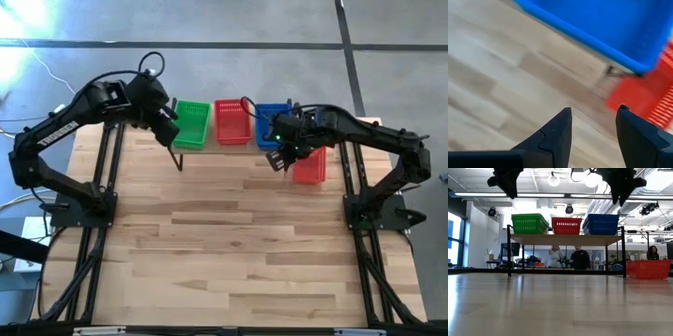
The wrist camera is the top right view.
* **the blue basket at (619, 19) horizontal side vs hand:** right
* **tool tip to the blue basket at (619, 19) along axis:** 0.100 m
